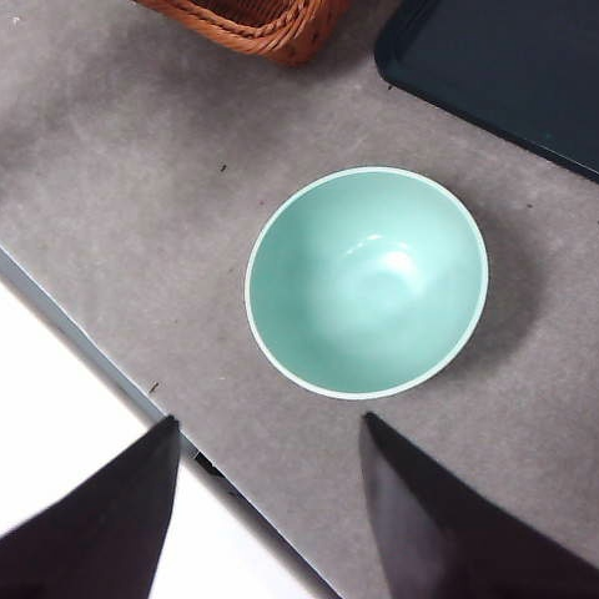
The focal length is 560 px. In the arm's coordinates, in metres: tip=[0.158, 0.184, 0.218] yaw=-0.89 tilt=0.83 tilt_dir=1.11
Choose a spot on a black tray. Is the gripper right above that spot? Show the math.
Black tray: pixel (554, 75)
Spot straight below the gripper: (422, 479)
Gap right in the picture ≈ 0.094 m
Gap up in the picture ≈ 0.218 m
Picture right, in the arm's axes = (cos(yaw), sin(yaw)) = (cos(-0.89), sin(-0.89)) = (0.629, -0.777)
Picture up, in the arm's axes = (-sin(yaw), cos(yaw)) = (0.777, 0.629)
Move = gap right × picture right + gap up × picture up = 0.094 × (0.629, -0.777) + 0.218 × (0.777, 0.629) = (0.229, 0.064) m
Target = tip + move = (0.158, 0.184) + (0.229, 0.064) = (0.387, 0.248) m
Distance to move = √(0.229² + 0.064²) = 0.238 m
Lined up (within 0.02 m)? 0.238 ≥ 0.02, so no
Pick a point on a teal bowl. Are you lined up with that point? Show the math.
Teal bowl: pixel (366, 273)
Spot straight below the gripper: (422, 479)
Gap right in the picture ≈ -0.021 m
Gap up in the picture ≈ 0.115 m
Picture right, in the arm's axes = (cos(yaw), sin(yaw)) = (cos(-0.89), sin(-0.89)) = (0.629, -0.777)
Picture up, in the arm's axes = (-sin(yaw), cos(yaw)) = (0.777, 0.629)
Move = gap right × picture right + gap up × picture up = -0.021 × (0.629, -0.777) + 0.115 × (0.777, 0.629) = (0.076, 0.089) m
Target = tip + move = (0.158, 0.184) + (0.076, 0.089) = (0.234, 0.273) m
Distance to move = √(0.076² + 0.089²) = 0.117 m
Lined up (within 0.02 m)? 0.117 ≥ 0.02, so no
